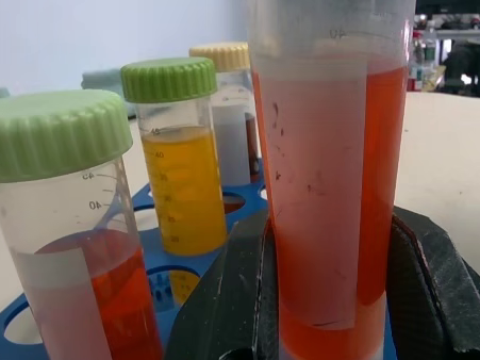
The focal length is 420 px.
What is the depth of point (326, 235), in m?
0.078
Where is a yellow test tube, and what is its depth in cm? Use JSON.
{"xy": [169, 92], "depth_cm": 14.4}
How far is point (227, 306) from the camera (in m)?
0.065
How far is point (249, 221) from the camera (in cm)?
9.1
